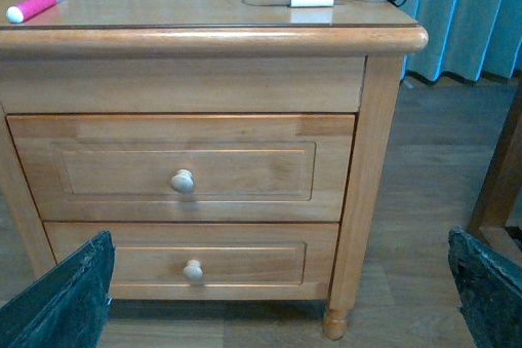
Depth of the marker near column 22, row 11 from the viewer? I need it in centimeters.
=> 39.8 cm
How much approach distance remains between the fingertips and the drawer near column 92, row 167? I need it in centimeters.
=> 31.8 cm
Is the separation between the round knob near column 182, row 183 and the tool tip below 70 cm?
=> yes
What lateral correction lines the TCP up with the marker near column 22, row 11? I need it in centimeters.
=> 22.4 cm to the left
